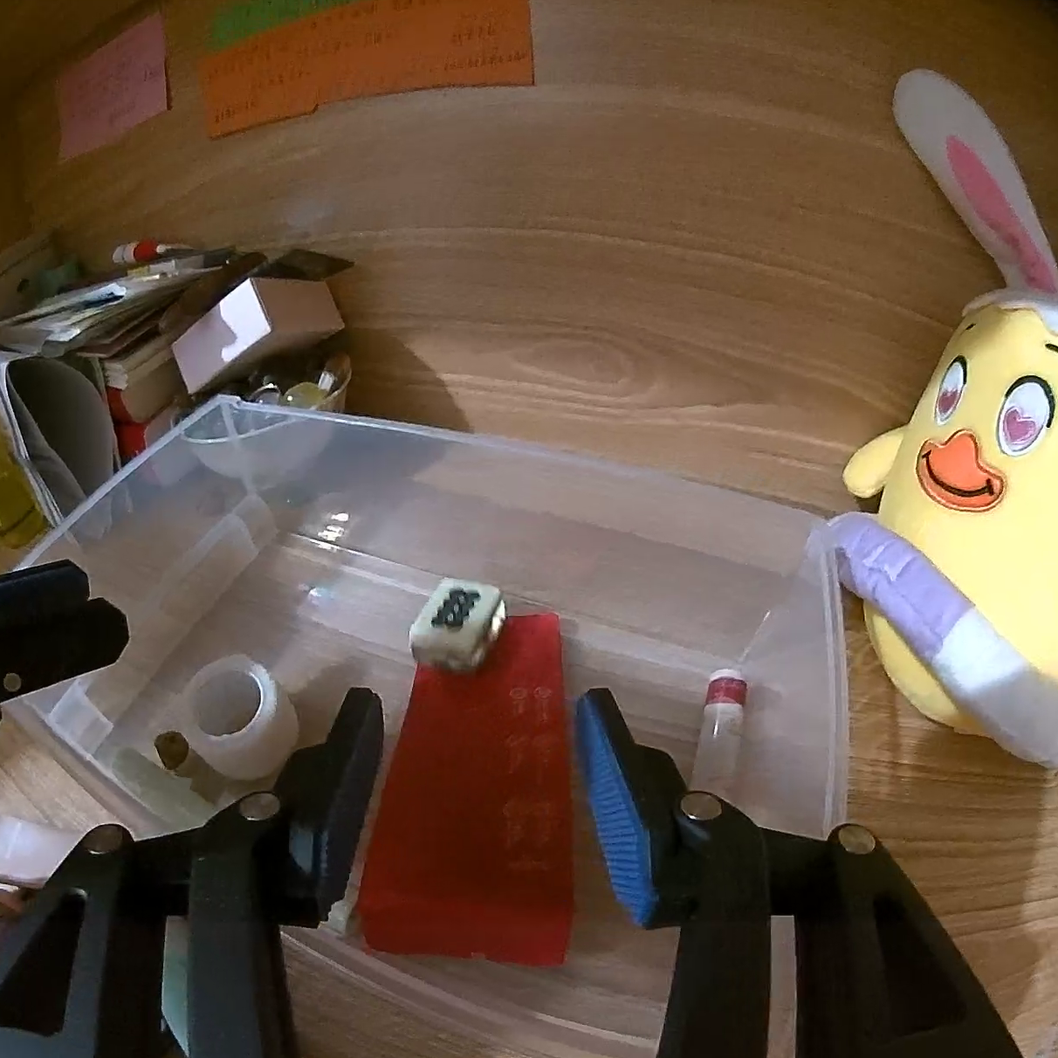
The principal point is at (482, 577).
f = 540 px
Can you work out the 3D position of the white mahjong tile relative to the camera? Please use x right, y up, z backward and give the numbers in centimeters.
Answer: (-0.6, -1.9, -19.8)
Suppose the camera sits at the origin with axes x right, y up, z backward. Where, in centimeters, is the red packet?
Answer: (0.3, -6.7, -14.3)
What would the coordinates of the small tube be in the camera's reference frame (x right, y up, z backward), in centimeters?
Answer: (8.5, -5.1, -16.7)
